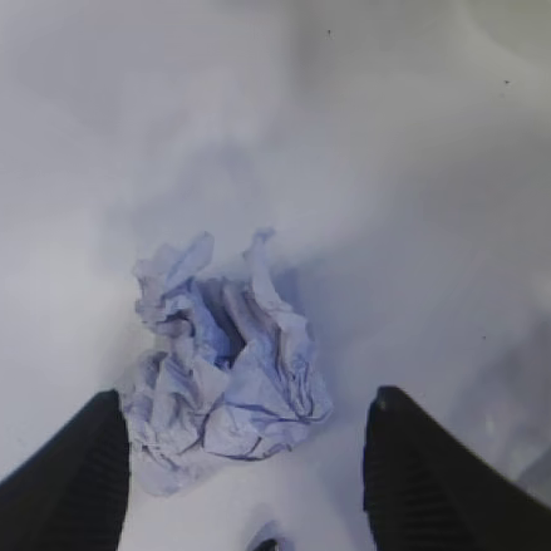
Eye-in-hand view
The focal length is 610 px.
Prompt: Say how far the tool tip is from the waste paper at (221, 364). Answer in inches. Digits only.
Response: 1.7

